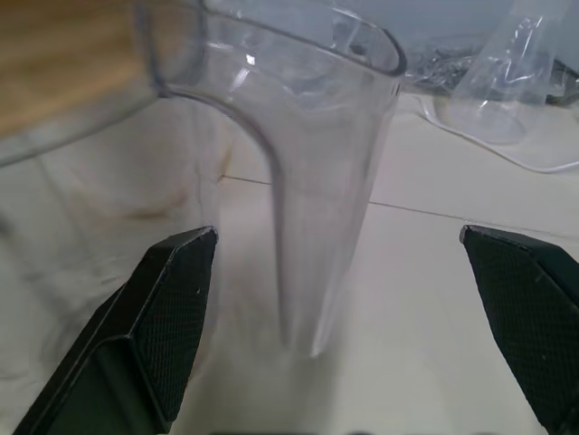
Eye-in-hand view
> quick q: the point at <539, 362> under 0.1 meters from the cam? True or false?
true
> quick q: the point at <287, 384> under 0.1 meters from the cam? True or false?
false
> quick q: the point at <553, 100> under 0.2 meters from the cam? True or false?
false
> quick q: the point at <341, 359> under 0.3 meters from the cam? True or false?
true
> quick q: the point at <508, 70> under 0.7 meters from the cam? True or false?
true
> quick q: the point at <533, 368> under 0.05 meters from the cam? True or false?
false
